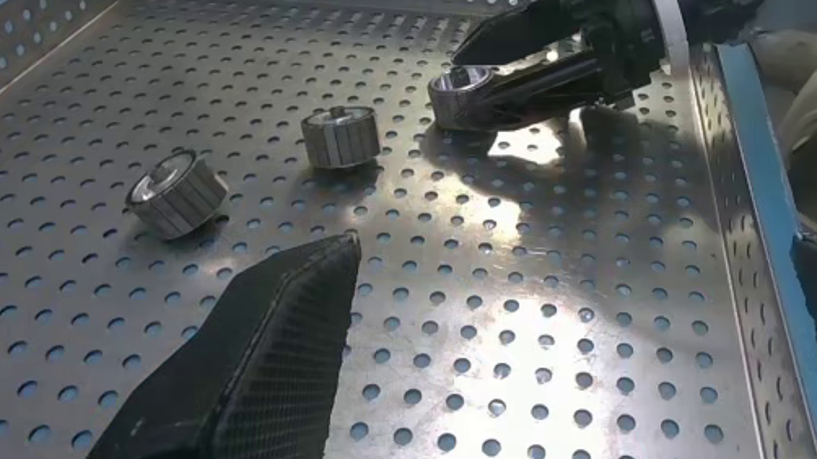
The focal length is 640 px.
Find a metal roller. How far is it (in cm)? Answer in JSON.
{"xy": [178, 194], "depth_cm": 27.0}
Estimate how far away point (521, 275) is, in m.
0.270
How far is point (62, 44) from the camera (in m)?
0.410
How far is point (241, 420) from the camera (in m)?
0.064
